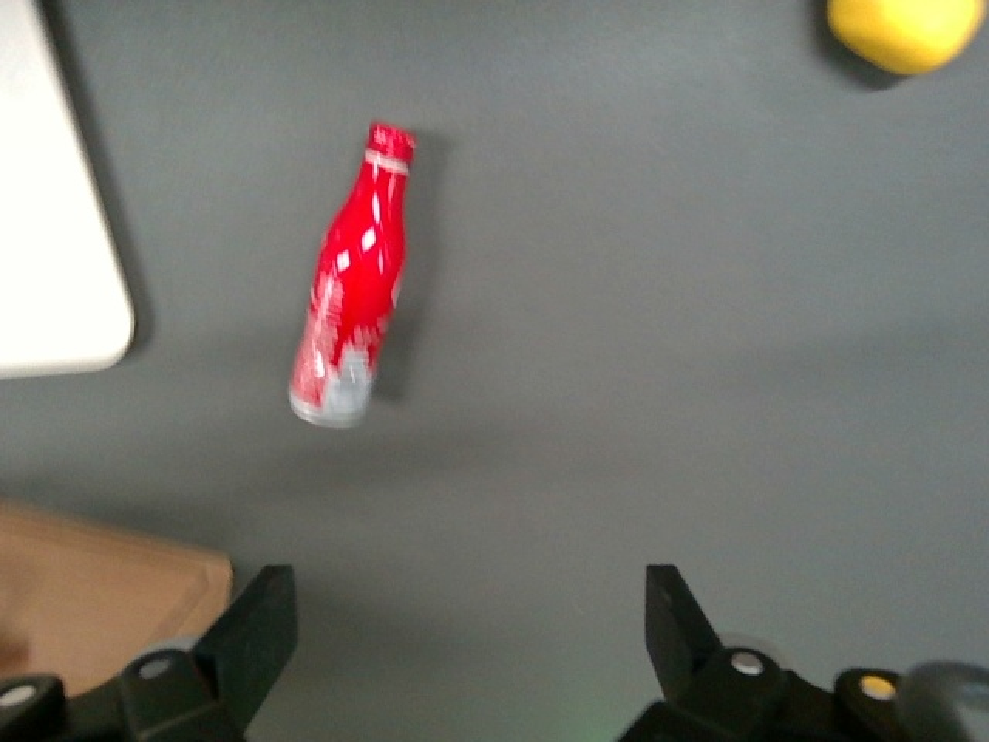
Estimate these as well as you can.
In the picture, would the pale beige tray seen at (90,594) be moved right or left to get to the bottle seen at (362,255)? right
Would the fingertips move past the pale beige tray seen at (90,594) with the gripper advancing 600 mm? Yep
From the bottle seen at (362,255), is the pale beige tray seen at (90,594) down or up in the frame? down
